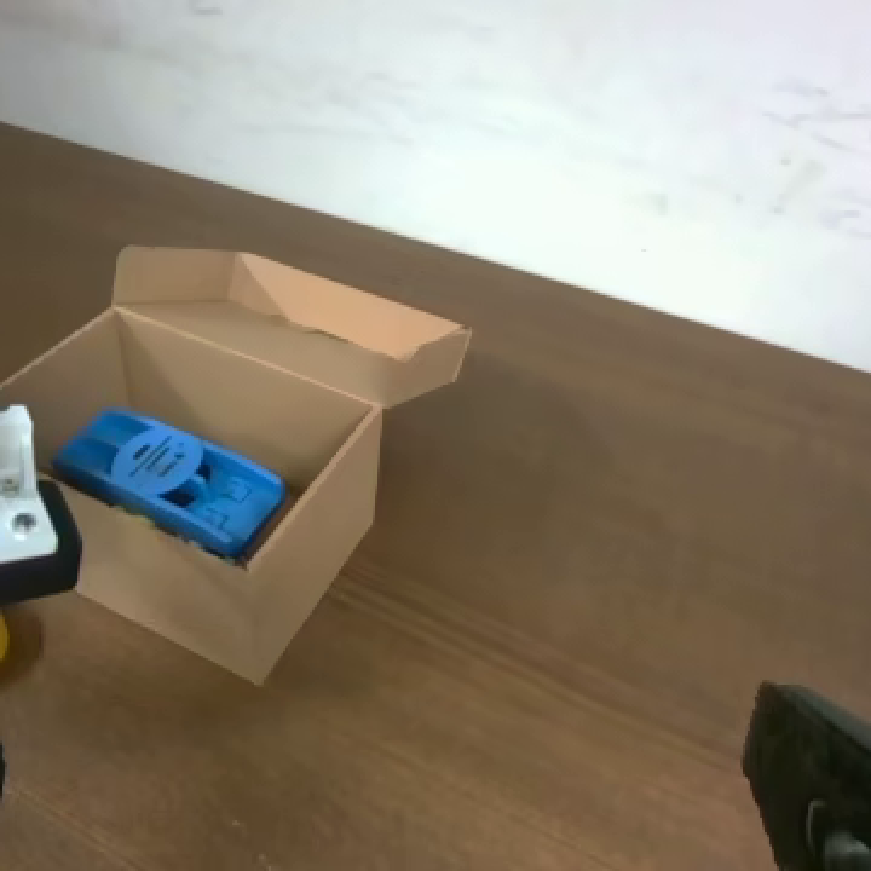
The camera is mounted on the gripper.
Based on this wrist cam shot, is the box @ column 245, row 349 left of where the TCP is now? True or false?
True.
What's the remaining forward stroke to the box, in centimeters? Digits only.
39.1
